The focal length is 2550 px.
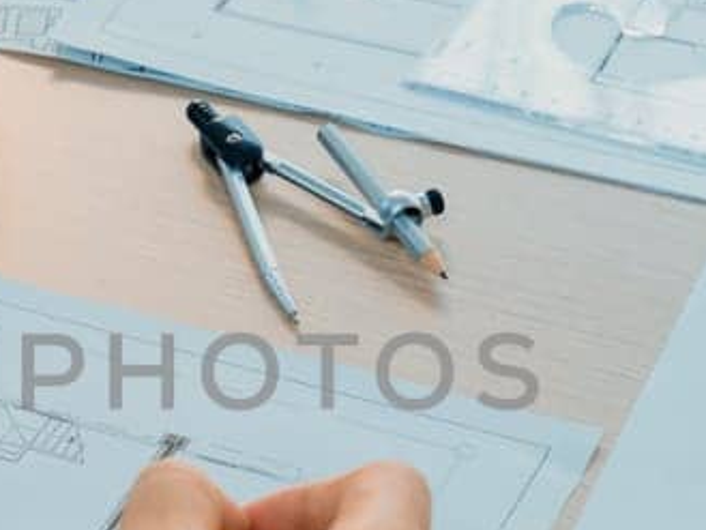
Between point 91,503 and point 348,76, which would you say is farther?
point 348,76

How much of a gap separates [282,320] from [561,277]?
0.37 feet

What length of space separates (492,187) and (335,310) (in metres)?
0.10

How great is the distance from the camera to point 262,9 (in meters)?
1.13

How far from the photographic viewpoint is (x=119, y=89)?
1.09 metres

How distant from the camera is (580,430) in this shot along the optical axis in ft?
3.03

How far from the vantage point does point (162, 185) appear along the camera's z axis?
1.04m

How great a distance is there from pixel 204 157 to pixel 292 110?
5cm

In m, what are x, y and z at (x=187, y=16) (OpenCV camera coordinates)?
(-0.07, -0.11, 1.13)

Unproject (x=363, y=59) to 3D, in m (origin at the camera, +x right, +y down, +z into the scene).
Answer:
(0.00, -0.09, 1.11)

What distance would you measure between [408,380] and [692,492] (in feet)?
0.36

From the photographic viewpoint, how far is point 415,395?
0.93m

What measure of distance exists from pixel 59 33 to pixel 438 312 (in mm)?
244

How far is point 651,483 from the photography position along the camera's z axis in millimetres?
900

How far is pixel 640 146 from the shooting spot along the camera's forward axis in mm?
1069

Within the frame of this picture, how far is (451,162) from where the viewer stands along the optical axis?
1.05m

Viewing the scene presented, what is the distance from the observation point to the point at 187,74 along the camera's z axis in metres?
1.09

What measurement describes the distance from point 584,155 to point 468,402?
17 centimetres

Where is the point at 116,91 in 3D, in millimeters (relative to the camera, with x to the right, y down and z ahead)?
(-101, -74, 1087)
